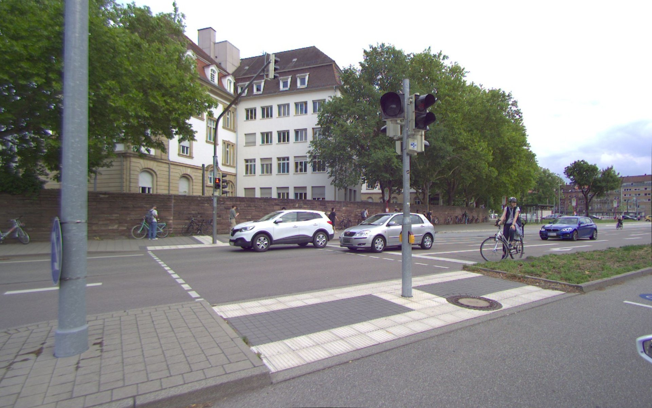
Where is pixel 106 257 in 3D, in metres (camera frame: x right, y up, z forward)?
(-7.06, -1.56, 10.62)

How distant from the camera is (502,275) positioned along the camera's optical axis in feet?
22.9

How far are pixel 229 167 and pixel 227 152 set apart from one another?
176 cm

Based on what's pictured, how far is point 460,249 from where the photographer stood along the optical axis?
12386 millimetres

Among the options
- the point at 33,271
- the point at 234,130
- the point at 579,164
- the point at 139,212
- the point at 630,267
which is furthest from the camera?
the point at 579,164

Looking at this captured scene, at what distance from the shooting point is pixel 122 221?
1718cm

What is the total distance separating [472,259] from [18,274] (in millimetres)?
11137

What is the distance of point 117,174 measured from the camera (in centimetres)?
2835

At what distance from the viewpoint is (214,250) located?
12.6 meters

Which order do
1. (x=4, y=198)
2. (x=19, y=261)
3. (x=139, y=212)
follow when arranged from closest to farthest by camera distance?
(x=19, y=261) → (x=4, y=198) → (x=139, y=212)

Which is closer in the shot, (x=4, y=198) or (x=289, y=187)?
(x=4, y=198)

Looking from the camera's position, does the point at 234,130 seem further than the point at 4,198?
Yes

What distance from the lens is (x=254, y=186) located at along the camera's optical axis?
4136cm

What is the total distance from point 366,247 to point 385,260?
3656 mm

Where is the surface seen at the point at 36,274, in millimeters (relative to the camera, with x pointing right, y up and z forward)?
(-6554, -1471, 7516)

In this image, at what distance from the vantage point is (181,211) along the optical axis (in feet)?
62.4

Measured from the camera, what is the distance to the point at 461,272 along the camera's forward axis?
721cm

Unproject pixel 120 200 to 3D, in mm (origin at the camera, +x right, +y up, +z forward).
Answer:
(-10679, 297, 17117)

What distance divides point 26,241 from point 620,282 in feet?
66.0

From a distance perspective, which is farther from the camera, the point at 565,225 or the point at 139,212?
the point at 565,225

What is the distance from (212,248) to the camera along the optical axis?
515 inches

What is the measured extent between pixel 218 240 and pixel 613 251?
1556cm

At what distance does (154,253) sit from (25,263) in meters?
3.33
